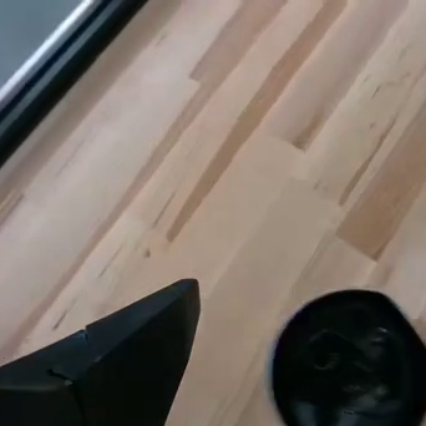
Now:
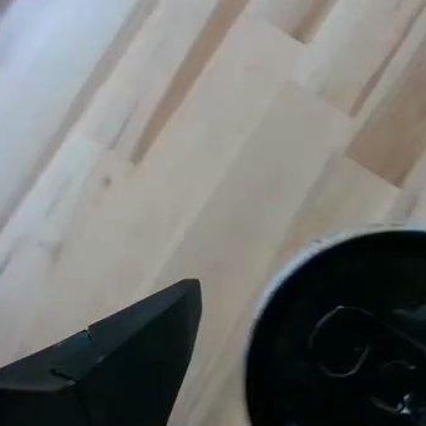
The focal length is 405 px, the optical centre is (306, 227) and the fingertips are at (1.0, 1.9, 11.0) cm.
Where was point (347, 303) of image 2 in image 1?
[329, 328]
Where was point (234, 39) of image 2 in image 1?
[250, 147]
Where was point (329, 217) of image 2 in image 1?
[322, 283]
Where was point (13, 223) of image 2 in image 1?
[69, 287]
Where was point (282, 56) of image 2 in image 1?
[286, 160]
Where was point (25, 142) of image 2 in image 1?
[85, 222]
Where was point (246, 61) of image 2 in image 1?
[258, 164]
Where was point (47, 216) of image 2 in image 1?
[98, 281]
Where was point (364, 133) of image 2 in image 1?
[350, 218]
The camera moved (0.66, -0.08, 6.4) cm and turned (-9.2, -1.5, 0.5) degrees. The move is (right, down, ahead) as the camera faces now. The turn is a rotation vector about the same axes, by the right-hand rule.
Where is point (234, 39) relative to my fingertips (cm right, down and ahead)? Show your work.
Same point in image 1: (250, 147)
Lens distortion: small
With the camera's turn undone = (250, 147) rotated by (9.2, 1.5, -0.5) degrees = (257, 77)
Parallax in y = 77 - 39 = 38 px
Pixels from centre = 77 - 227 = -150 px
Depth = (focal length * move down - pixels from centre * move ahead) / parallax = (405 * (-0.08) - (-150) * 6.4) / 38 = (-32.4 - (-960)) / 38 = 927.6 / 38 = 24.4 cm
Right of the camera: about -4.4 cm
Down from the camera: about -11.5 cm
Offset = (right, down, depth) - fingertips = (-4.4, -11.5, 24.4) - (1.0, 1.9, 11.0) = (-5.4, -13.4, 13.4) cm
Between the fingers? no
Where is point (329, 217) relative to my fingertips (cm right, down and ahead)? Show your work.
Same point in image 1: (322, 283)
Lens distortion: small
With the camera's turn undone = (322, 283) rotated by (9.2, 1.5, -0.5) degrees = (333, 217)
Parallax in x = 333 - 329 = 4 px, too small to triangulate
Depth by eye: about 23.0 cm
Right of the camera = (x - centre x) * depth / focal length = (329 - 306) * 23.0 / 405 = 1.3 cm
Down from the camera = (y - centre y) * depth / focal length = (217 - 227) * 23.0 / 405 = -0.6 cm
Offset = (right, down, depth) - fingertips = (1.3, -0.6, 23.0) - (1.0, 1.9, 11.0) = (0.3, -2.5, 12.0) cm
Between the fingers? no
